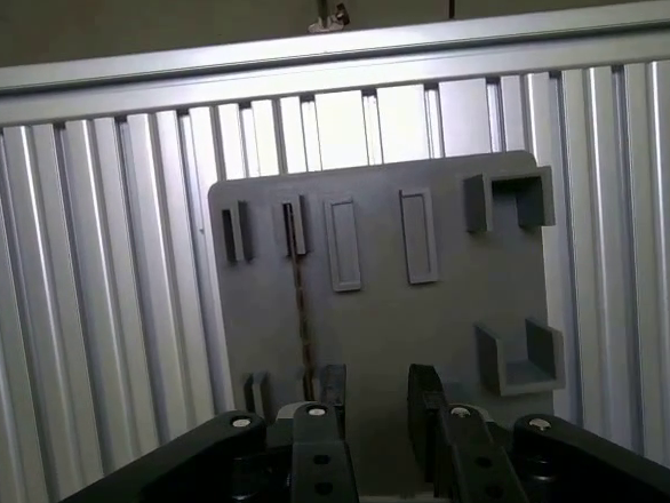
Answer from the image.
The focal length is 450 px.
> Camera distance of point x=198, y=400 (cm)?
about 29.9 cm
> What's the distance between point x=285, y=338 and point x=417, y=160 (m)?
about 0.139 m
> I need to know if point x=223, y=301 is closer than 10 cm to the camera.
no
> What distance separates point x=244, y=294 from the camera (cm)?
about 28.5 cm
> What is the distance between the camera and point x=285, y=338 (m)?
about 0.287 m
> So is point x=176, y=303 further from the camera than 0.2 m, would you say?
yes
